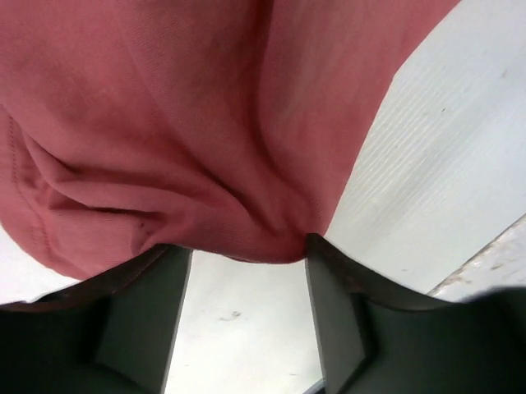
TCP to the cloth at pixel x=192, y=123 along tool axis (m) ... 0.018
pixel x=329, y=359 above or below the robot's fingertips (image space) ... below
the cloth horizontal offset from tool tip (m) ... left 0.020
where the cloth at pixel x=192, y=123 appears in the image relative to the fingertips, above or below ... above
